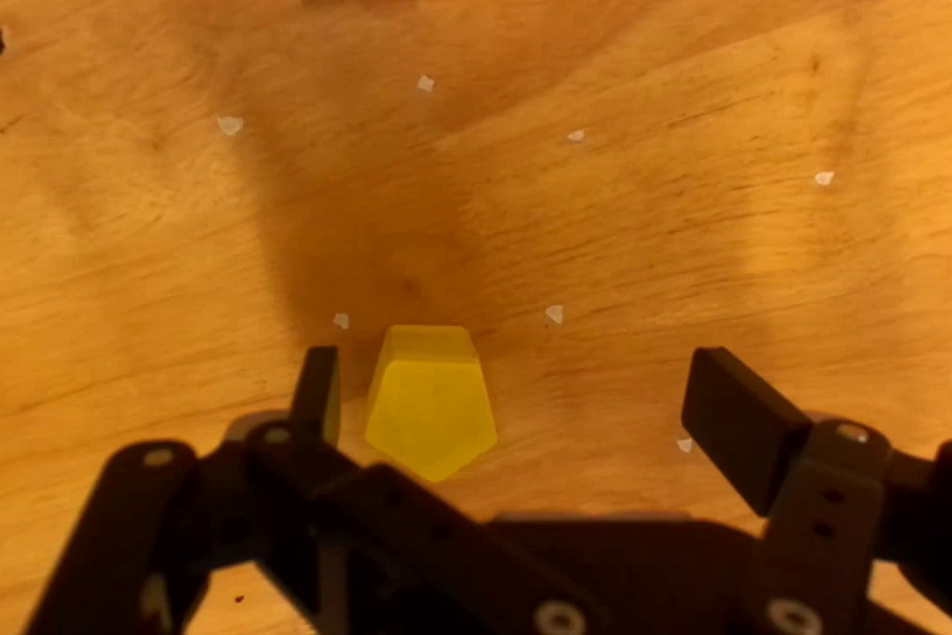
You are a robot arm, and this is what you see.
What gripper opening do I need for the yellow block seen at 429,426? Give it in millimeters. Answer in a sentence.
The yellow block seen at 429,426 is approximately 36 mm in width.
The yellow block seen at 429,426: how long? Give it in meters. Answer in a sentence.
Taking its longest dimension, the yellow block seen at 429,426 measures about 0.051 m.
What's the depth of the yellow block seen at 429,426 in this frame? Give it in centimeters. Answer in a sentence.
From the lens, the yellow block seen at 429,426 is about 19.5 cm away.
